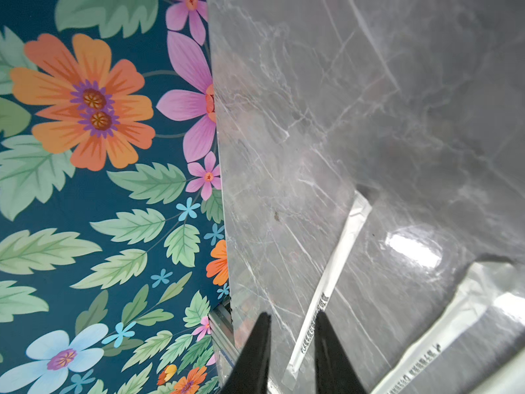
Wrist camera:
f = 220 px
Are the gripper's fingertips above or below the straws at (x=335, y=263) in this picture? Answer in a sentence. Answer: The gripper's fingertips appear below the straws at (x=335, y=263) in the picture.
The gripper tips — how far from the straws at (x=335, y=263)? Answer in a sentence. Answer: From the end effector fingertips to the straws at (x=335, y=263) it is 6.2 cm.
